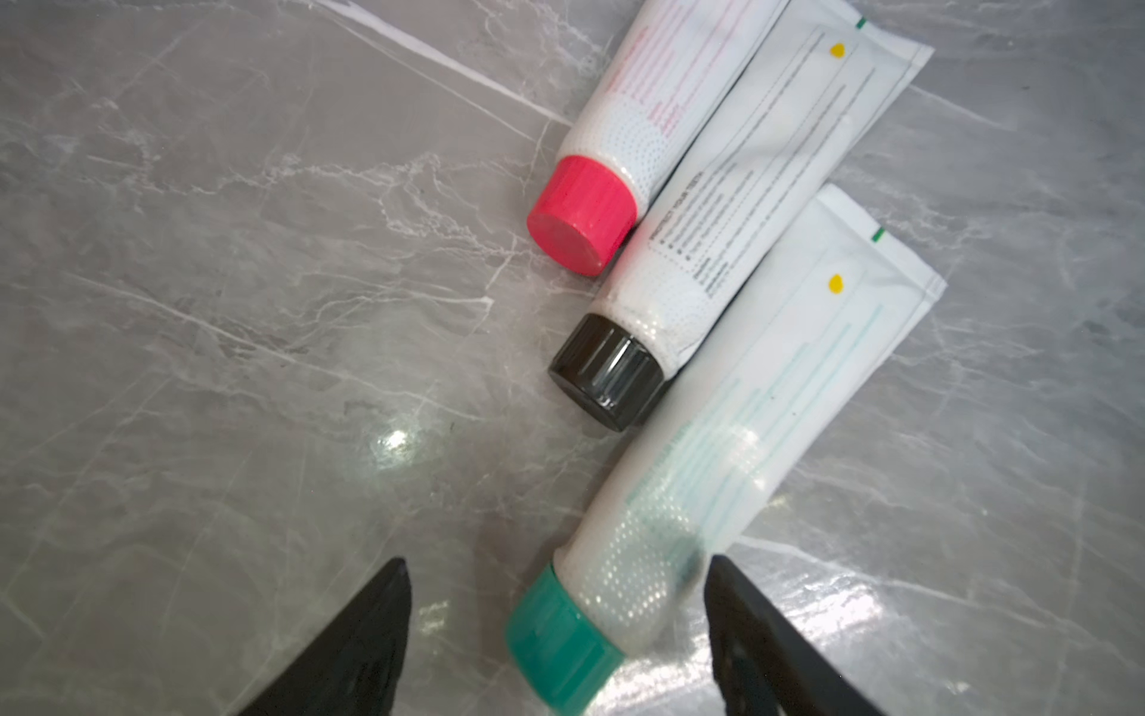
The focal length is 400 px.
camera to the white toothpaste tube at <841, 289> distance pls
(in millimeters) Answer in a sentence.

From where the picture was taken, the white toothpaste tube at <841, 289> is about 118 millimeters away.

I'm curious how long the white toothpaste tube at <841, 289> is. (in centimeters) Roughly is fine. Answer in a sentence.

Judging from the image, the white toothpaste tube at <841, 289> is about 16 centimeters long.

